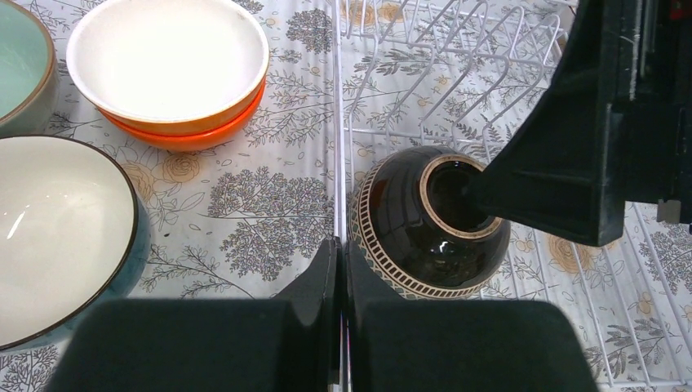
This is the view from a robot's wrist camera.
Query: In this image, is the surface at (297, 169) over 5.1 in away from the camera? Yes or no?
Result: yes
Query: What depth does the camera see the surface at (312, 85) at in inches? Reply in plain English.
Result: It's about 12.8 in away.
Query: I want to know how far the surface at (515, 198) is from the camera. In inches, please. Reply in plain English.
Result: I'd say 6.7 in.
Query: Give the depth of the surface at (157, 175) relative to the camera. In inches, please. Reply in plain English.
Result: Around 10.3 in.
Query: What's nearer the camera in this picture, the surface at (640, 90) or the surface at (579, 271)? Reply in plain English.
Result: That's the surface at (640, 90).
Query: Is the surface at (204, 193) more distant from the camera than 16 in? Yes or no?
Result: no
